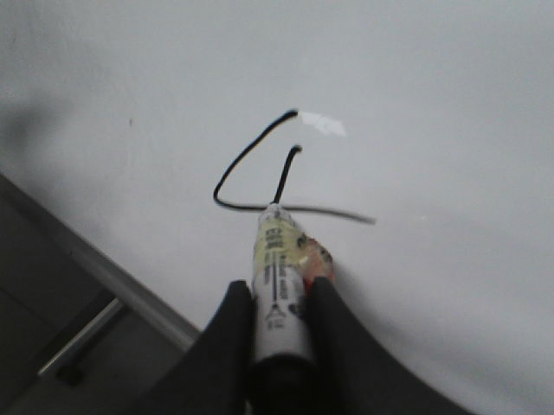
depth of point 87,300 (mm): 1256
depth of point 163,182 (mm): 262
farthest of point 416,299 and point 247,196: point 247,196
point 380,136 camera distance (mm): 173
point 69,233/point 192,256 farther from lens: point 69,233
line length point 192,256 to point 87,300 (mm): 1161
